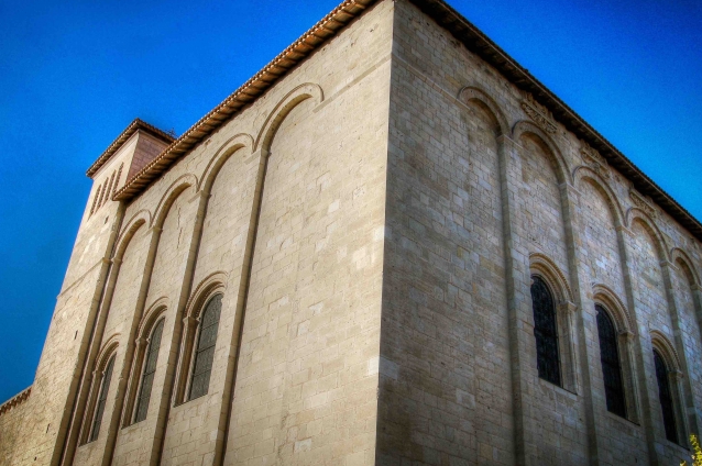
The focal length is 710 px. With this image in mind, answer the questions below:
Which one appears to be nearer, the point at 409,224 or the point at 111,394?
the point at 409,224

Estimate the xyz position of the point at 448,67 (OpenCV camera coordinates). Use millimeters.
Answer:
(1707, -2905, 12340)

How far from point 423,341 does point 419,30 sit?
572cm

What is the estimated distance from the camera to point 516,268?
11189mm

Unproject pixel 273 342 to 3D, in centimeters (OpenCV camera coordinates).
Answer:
(-115, 163, 1049)

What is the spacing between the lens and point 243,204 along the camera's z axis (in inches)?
518

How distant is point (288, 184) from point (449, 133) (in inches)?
115

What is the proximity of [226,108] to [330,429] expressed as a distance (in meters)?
8.52

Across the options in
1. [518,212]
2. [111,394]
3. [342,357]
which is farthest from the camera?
[111,394]

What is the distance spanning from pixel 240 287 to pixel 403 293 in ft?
12.1

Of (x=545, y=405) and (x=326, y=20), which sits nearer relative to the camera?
(x=545, y=405)

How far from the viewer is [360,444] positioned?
8112mm

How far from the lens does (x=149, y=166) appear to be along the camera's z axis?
17.1 meters

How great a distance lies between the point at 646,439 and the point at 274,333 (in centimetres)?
684

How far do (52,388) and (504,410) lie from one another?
11.8m

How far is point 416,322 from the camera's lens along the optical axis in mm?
9108

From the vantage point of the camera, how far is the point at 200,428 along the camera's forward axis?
11090mm

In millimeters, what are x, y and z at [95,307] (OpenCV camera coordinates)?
(-6207, 1801, 17096)

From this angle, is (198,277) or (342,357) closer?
(342,357)

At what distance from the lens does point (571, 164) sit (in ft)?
47.3

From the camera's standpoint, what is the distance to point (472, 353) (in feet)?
31.9

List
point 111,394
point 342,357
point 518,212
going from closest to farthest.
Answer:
point 342,357 < point 518,212 < point 111,394

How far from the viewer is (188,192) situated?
15772 mm
